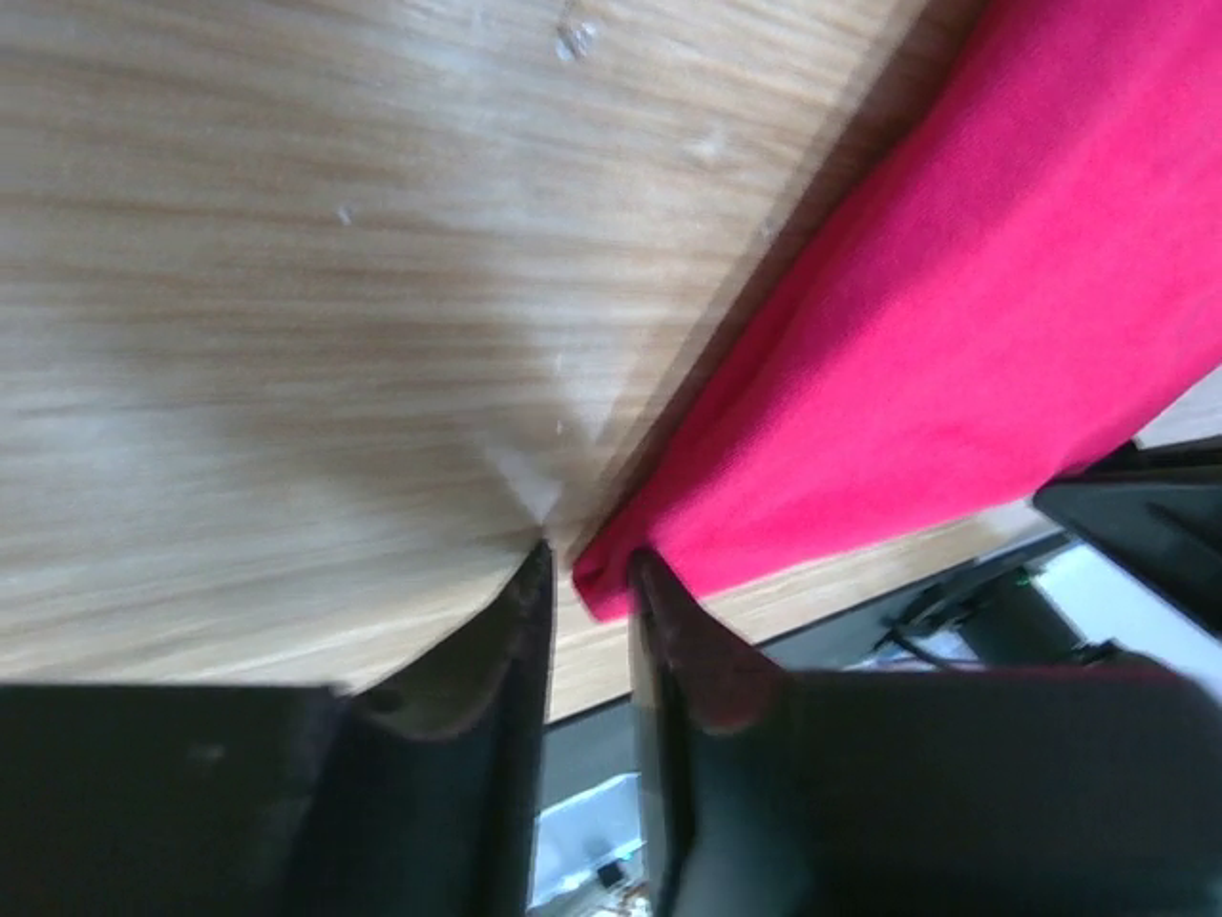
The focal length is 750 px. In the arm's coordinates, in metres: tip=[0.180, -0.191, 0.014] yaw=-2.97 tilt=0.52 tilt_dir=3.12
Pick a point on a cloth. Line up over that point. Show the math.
Cloth: at (1003, 304)
Spot straight below the gripper: (584, 536)
Offset right in the image ~ 0.090 m
Offset up in the image ~ 0.029 m
Image right, in the arm's axes = (cos(yaw), sin(yaw)) = (cos(-2.97), sin(-2.97)) = (-0.985, -0.171)
Image up, in the arm's axes = (-sin(yaw), cos(yaw)) = (0.171, -0.985)
Move = offset right * image right + offset up * image up = 0.090 * (-0.985, -0.171) + 0.029 * (0.171, -0.985) = (-0.084, -0.044) m
Target = tip + move = (0.180, -0.191) + (-0.084, -0.044) = (0.096, -0.235) m
Distance to move = sqrt((-0.084)**2 + (-0.044)**2) = 0.095 m
Already lined up (within 0.02 m)? 0.095 >= 0.02, so no
